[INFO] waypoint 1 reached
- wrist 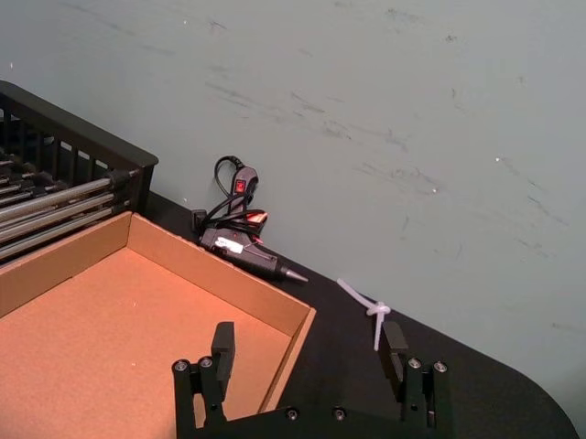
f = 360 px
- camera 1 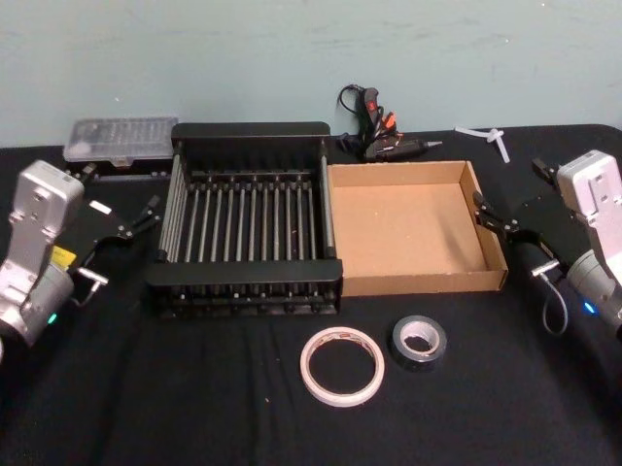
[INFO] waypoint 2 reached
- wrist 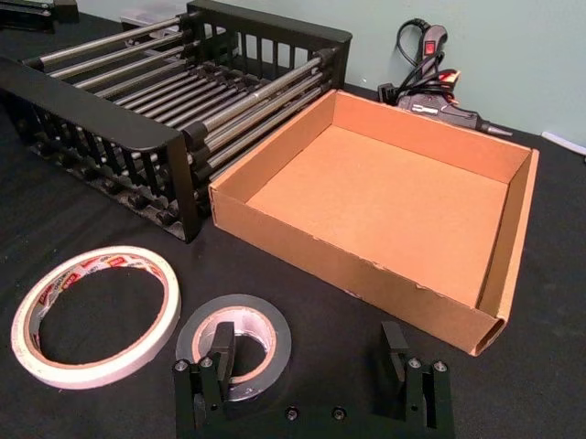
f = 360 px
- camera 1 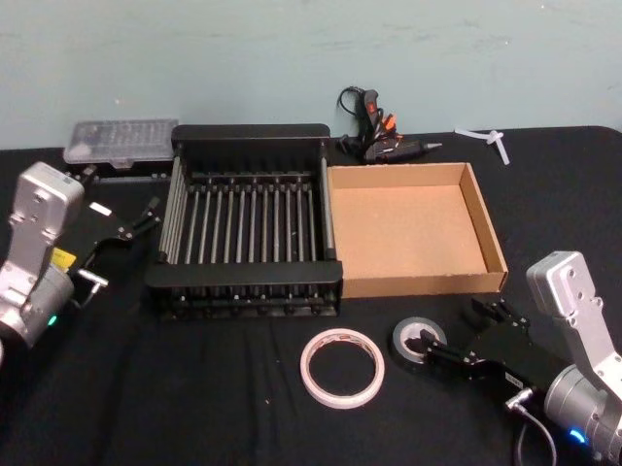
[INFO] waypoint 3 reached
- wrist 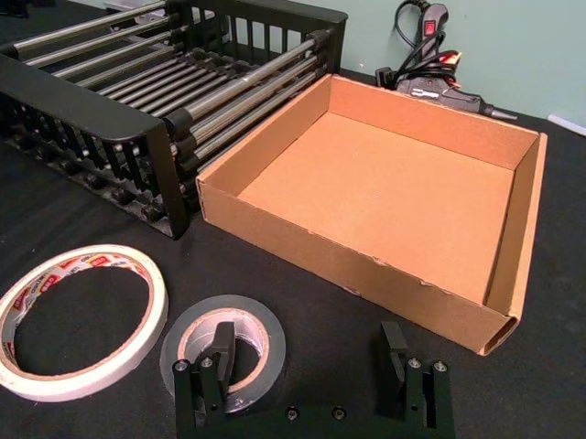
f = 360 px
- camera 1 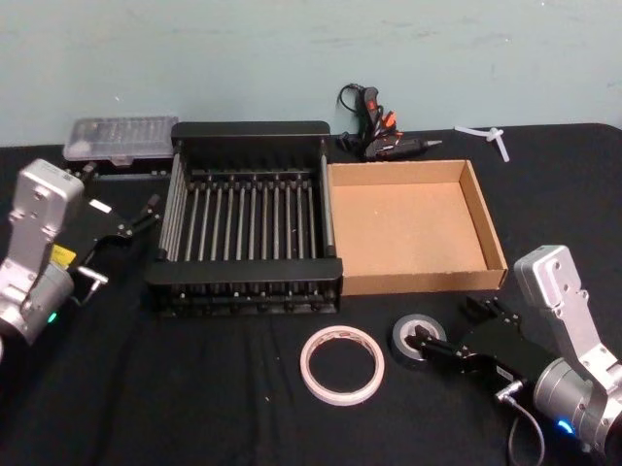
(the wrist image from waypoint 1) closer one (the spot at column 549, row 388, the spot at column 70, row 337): The spot at column 70, row 337
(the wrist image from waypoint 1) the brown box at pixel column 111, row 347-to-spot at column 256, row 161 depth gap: 15.2 cm
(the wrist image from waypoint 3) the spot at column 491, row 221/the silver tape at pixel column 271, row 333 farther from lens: The spot at column 491, row 221
